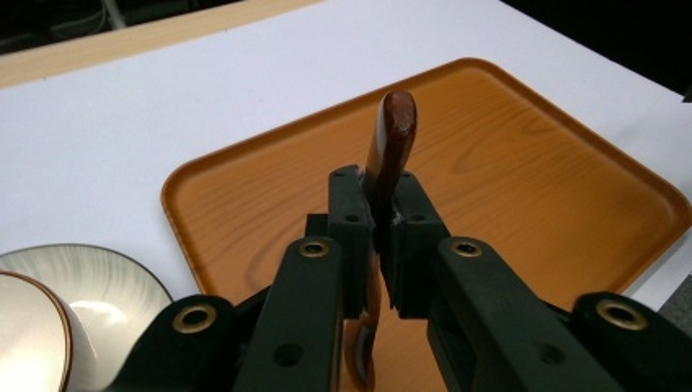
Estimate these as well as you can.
what depth is the spot at (198, 139) at
Answer in cm. Leave out the unit.
Answer: 31.9
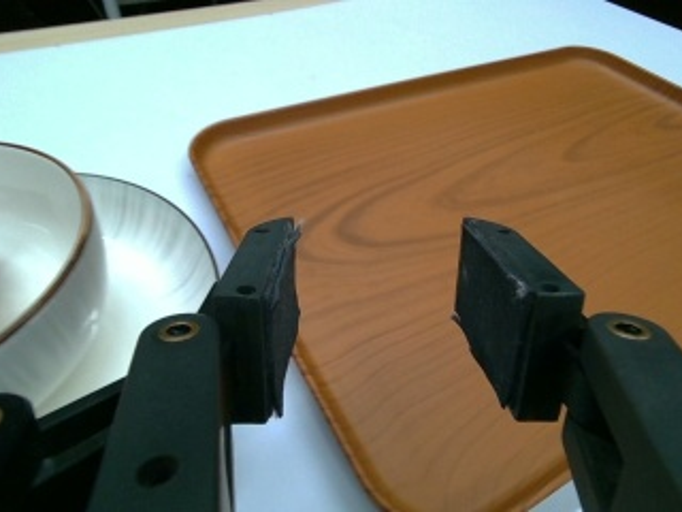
what depth is the spot at (297, 48) at
Answer in cm. Leave out the unit.
Answer: 40.9
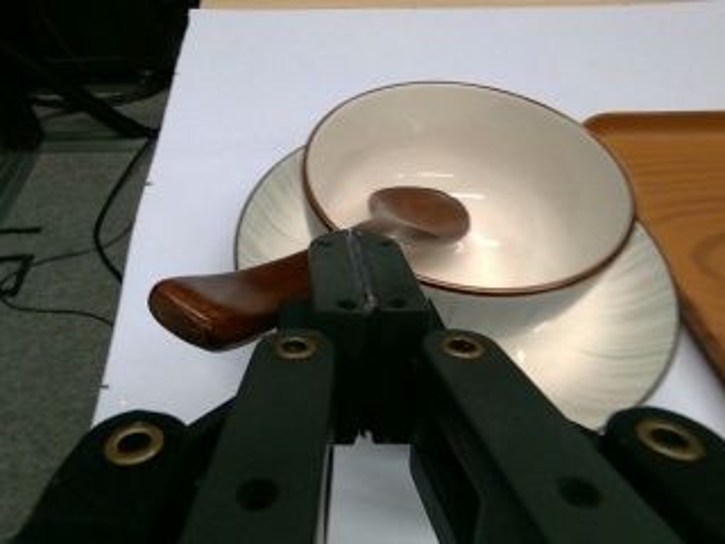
what depth is the spot at (14, 211) at
Answer in cm. Leave out the unit.
Answer: 113.1
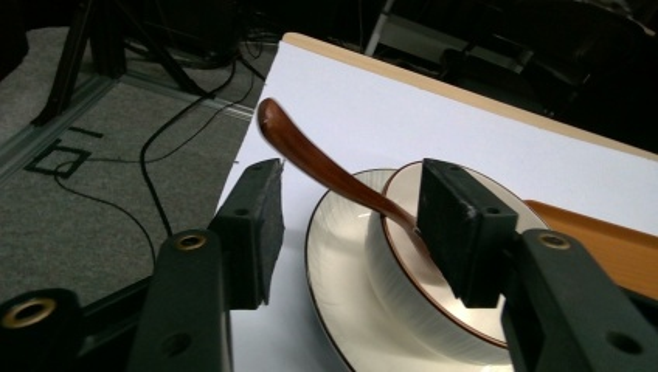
what depth is the spot at (621, 261) at
Answer in cm. Leave out the unit.
Answer: 32.5
